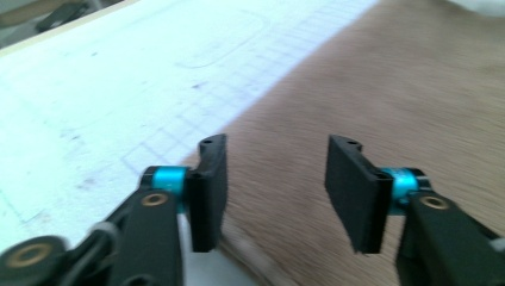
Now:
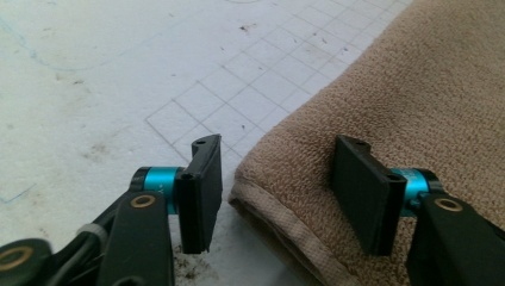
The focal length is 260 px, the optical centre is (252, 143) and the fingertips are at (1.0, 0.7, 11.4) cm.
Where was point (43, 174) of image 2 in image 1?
[50, 202]
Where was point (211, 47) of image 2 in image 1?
[171, 102]
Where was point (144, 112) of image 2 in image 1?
[121, 153]
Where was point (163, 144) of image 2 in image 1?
[134, 174]
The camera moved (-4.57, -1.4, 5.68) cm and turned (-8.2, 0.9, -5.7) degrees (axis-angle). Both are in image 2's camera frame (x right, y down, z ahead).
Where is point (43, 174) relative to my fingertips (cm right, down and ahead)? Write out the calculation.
Same point in image 1: (50, 202)
Lens distortion: small
Without the rotation = (50, 202) rotated by (8.2, -0.9, 5.7) degrees = (44, 144)
Parallax in y = 144 − 174 = -30 px
Pixels from centre = 144 − 143 = 1 px
Depth = (focal length × move down − pixels from centre × move ahead) / parallax = (260 × (-1.4) − 1 × 5.68) / (-30) = (-364 − 5.68) / (-30) = -369.68 / (-30) = 12.3 cm
Right of the camera = (x − centre x) × depth / focal length = (43 − 252) × 12.3 / 260 = -9.9 cm
Down from the camera = (y − centre y) × depth / focal length = (174 − 143) × 12.3 / 260 = 1.5 cm
From the fingertips = (right, down, depth) − fingertips = (-9.9, 1.5, 12.3) − (1.0, 0.7, 11.4) = (-10.9, 0.8, 0.9) cm
Between the fingers? no
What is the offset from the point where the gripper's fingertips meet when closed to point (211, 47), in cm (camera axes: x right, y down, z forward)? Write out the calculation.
Same point in image 1: (171, 102)
Lens distortion: small
Without the rotation = (171, 102) rotated by (8.2, -0.9, 5.7) degrees = (170, 54)
Parallax in x = 170 − 211 = -41 px
Pixels from centre = 170 − 252 = -82 px
Depth = (focal length × move right − pixels from centre × move ahead) / parallax = (260 × (-4.57) − (-82) × 5.68) / (-41) = (-1188.2 − (-465.76)) / (-41) = -722.44 / (-41) = 17.6 cm
Right of the camera = (x − centre x) × depth / focal length = (211 − 252) × 17.6 / 260 = -2.8 cm
Down from the camera = (y − centre y) × depth / focal length = (47 − 143) × 17.6 / 260 = -6.5 cm
From the fingertips = (right, down, depth) − fingertips = (-2.8, -6.5, 17.6) − (1.0, 0.7, 11.4) = (-3.8, -7.2, 6.2) cm
Between the fingers? no
